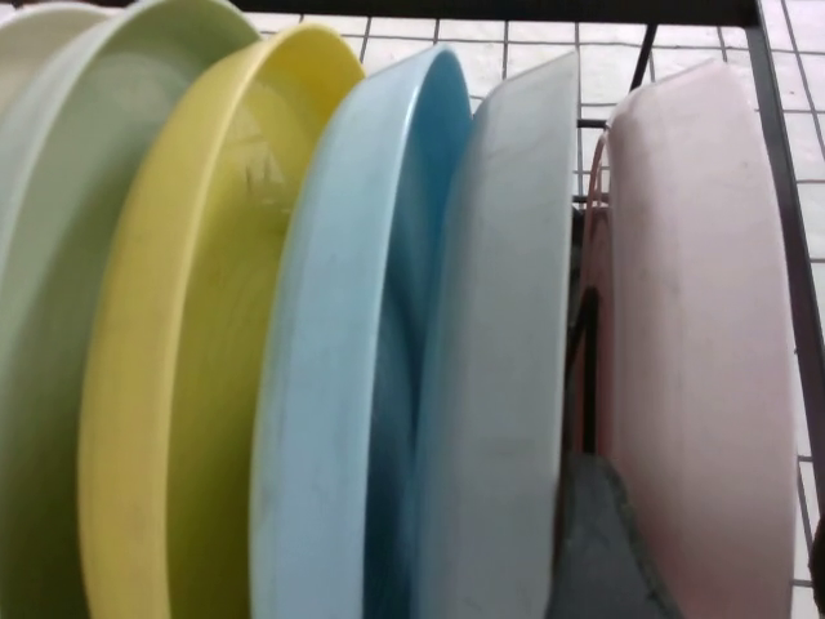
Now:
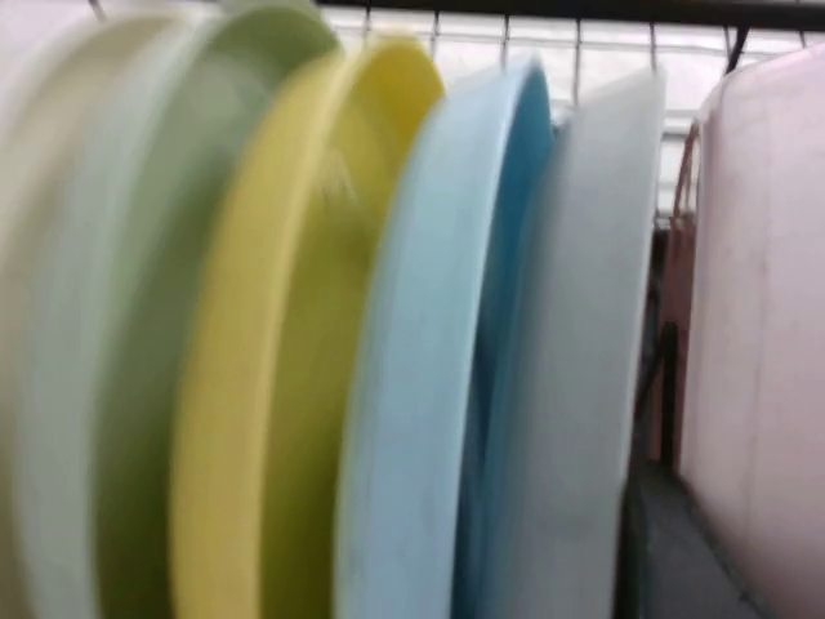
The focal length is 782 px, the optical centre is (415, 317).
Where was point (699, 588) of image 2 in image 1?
on the gripper
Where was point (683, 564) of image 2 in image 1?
on the gripper
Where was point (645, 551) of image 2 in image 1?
on the gripper
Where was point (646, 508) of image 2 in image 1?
on the gripper
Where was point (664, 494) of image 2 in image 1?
on the gripper
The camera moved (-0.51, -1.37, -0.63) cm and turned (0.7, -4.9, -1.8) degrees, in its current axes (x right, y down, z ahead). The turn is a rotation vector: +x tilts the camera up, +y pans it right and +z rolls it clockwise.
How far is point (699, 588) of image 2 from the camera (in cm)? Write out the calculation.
Same point in image 1: it moves with the camera, so can't triangulate
Depth ≈ 8.0 cm
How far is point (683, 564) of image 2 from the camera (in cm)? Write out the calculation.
Same point in image 1: it moves with the camera, so can't triangulate
Depth ≈ 8.4 cm
